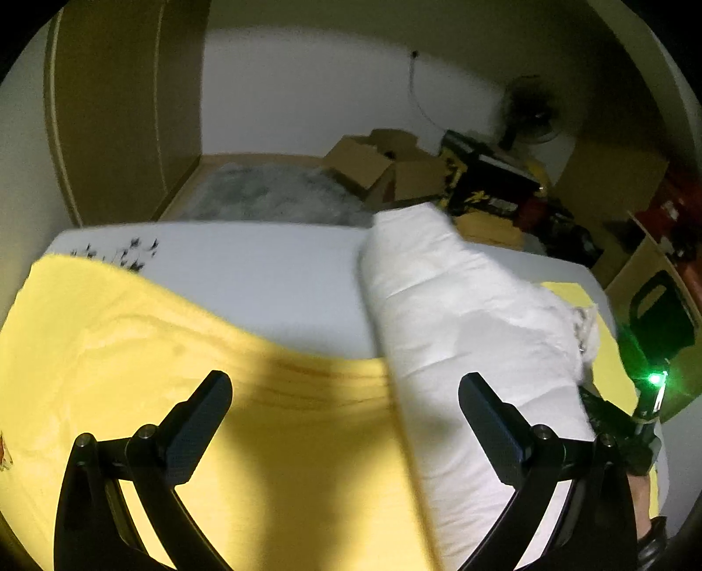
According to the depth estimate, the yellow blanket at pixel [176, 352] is 24.5 centimeters from the camera.
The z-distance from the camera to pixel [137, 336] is 24.3 centimeters.
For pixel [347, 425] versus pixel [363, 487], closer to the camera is pixel [363, 487].
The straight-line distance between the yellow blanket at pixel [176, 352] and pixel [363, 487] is 23.1 centimeters.
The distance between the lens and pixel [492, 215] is 137.7 centimeters.
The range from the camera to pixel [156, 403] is 20.7 centimeters.
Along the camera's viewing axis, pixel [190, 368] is 23.7 centimeters out.
